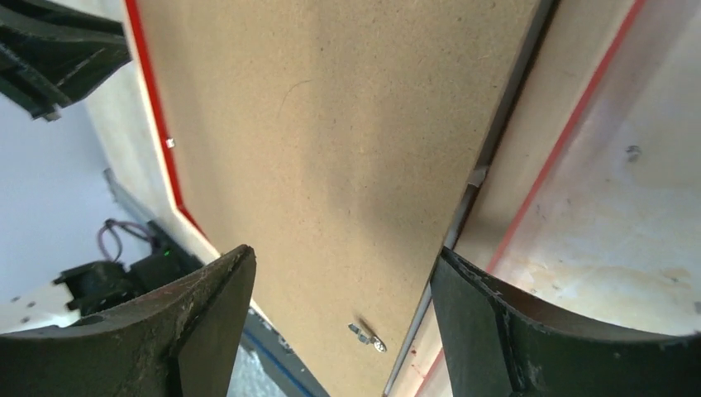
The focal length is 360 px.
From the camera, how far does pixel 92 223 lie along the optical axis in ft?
2.443

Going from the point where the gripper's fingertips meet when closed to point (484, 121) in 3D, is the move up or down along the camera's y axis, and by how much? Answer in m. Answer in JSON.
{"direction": "up", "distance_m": 0.047}

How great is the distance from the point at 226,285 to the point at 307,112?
0.340 ft

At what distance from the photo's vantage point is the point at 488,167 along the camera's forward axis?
0.463 feet

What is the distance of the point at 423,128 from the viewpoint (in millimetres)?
139

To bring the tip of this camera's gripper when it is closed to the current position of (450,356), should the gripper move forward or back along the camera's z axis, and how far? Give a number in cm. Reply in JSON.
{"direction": "back", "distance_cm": 3.0}

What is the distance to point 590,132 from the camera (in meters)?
0.117

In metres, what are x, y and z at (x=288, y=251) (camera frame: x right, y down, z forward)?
(-0.045, 0.036, 0.260)

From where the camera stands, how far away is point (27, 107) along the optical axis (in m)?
0.271

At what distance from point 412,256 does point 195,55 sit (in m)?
0.205

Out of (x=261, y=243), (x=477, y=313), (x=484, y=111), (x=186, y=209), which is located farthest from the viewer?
(x=186, y=209)

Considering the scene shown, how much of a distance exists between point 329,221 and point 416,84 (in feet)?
0.324

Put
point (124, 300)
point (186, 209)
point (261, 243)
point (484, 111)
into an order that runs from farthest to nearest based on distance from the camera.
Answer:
point (124, 300) → point (186, 209) → point (261, 243) → point (484, 111)

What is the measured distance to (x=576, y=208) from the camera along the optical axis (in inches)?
5.13

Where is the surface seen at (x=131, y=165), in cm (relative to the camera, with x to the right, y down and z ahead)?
(-34.0, -5.5, 54.8)

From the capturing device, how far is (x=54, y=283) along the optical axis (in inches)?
17.72

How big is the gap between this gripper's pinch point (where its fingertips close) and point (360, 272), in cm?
6.0

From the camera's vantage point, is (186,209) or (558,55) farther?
(186,209)

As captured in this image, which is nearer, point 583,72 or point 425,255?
point 583,72

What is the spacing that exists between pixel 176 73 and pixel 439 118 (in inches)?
9.42

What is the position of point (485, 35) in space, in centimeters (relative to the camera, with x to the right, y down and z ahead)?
(4.2, -5.2, 11.1)

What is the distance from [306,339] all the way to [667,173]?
0.877ft

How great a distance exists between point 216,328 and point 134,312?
0.031m

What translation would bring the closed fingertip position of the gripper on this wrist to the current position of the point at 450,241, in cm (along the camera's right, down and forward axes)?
(5.1, -0.1, 1.8)

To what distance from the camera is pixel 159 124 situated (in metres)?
0.347

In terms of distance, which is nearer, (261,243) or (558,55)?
(558,55)

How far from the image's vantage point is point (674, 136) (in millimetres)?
103
